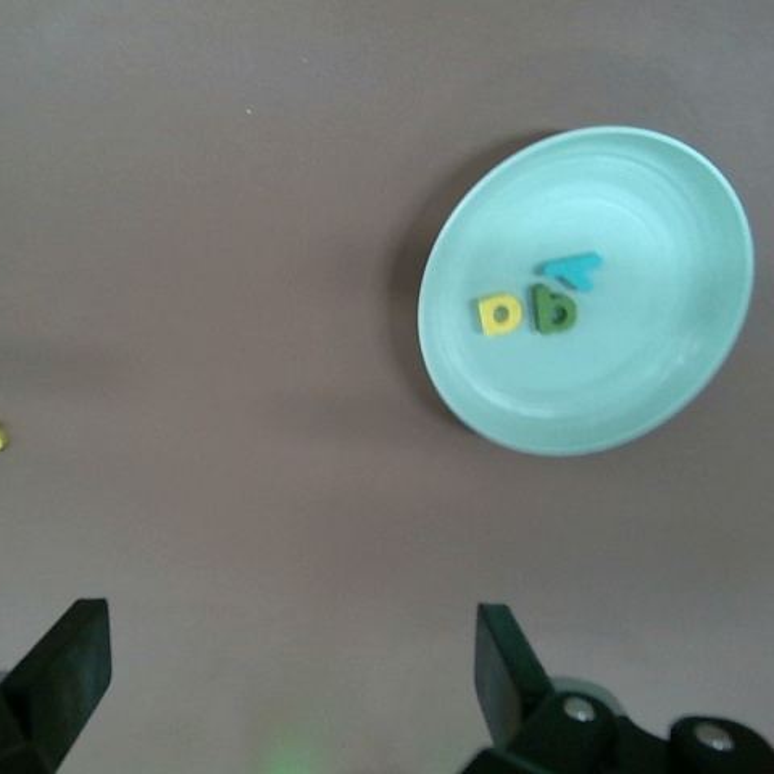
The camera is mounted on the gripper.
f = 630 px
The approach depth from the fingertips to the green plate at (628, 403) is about 24.9 centimetres.
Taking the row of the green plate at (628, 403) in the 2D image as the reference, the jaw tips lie below it.
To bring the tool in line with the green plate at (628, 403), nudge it right.
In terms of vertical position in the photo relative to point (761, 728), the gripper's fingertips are further up.
